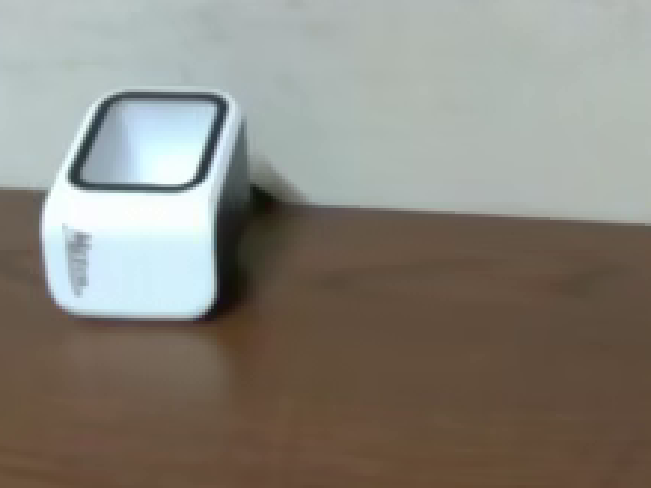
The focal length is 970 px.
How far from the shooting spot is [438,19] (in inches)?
22.81

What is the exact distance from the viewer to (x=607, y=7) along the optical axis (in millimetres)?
553

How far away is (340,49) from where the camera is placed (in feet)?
1.972

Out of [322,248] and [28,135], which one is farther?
[28,135]

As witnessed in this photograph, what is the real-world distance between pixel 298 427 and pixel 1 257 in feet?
0.837

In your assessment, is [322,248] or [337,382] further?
[322,248]

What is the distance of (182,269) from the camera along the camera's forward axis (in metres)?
0.491

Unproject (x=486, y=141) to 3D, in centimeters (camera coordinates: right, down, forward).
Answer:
(10.1, -6.3, 60.1)

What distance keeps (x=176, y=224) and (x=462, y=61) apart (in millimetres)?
210

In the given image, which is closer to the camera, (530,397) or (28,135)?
(530,397)

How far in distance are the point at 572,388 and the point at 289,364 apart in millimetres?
134

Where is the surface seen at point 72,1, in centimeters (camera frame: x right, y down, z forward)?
(-15.0, -14.5, 62.8)

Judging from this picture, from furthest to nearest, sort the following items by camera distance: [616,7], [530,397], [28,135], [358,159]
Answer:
[28,135] > [358,159] > [616,7] > [530,397]

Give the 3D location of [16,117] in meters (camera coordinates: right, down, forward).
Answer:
(-0.198, -0.080, 0.671)

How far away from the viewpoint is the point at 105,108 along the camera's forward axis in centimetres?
55.1

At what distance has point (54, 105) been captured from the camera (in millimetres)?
661

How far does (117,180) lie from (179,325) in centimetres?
8.3

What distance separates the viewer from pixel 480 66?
0.585 meters

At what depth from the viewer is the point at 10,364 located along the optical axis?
47.9cm

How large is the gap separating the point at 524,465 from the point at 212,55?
0.347 metres

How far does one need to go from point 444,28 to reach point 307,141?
0.370 ft

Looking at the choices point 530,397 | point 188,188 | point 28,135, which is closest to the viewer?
point 530,397

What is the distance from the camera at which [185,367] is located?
46.7 centimetres
